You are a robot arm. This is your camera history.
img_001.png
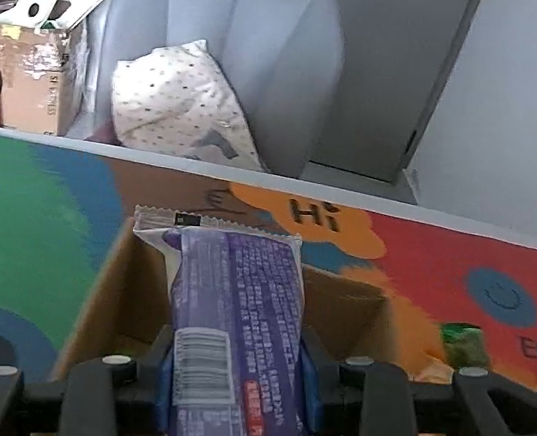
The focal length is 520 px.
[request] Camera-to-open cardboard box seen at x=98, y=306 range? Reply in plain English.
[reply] 241mm from the camera.
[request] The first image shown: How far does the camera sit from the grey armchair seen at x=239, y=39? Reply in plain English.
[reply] The depth is 1025mm.
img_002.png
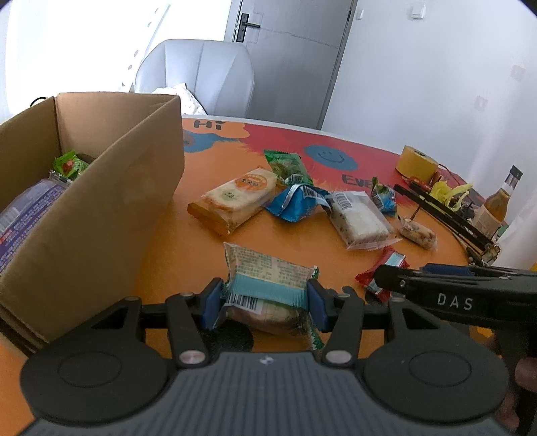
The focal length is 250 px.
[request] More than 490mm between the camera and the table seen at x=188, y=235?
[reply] No.
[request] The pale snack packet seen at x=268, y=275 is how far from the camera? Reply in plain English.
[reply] Approximately 140mm.
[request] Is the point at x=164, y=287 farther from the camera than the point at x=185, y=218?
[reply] No.
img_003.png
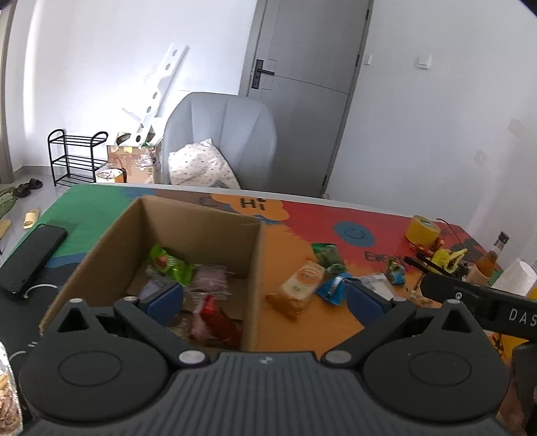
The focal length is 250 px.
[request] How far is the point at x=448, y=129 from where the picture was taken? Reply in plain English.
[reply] The point at x=448, y=129 sits about 797mm away.
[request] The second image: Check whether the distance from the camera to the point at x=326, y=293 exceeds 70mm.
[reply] Yes.
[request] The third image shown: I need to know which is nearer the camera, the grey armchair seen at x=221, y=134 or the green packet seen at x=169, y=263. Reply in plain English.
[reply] The green packet is nearer the lens.
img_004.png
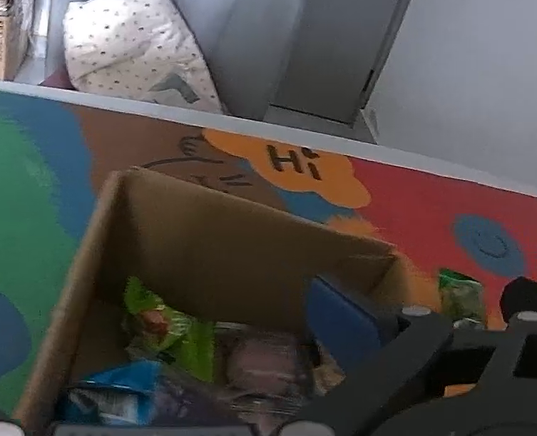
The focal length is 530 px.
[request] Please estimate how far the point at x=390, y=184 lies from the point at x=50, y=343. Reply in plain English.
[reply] roughly 427mm
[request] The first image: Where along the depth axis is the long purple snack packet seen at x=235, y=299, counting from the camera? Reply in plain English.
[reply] It's 139mm away.
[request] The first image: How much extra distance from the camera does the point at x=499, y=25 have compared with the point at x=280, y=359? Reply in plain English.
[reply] Around 1512mm deeper.
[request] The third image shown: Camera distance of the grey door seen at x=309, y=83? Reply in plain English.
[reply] Roughly 1673mm.
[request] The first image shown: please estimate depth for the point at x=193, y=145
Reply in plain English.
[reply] That's 940mm.
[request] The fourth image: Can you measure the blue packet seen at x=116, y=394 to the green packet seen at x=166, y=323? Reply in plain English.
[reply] Roughly 61mm in a straight line.
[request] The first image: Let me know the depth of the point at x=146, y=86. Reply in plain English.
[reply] 893mm, roughly.
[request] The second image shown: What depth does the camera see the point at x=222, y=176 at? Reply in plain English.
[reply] It's about 287mm away.
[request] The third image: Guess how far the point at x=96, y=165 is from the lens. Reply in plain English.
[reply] About 1611mm.
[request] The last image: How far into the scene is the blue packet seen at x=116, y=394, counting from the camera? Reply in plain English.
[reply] The camera is 216mm from the blue packet seen at x=116, y=394.
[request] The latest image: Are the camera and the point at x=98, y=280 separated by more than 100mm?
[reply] Yes.
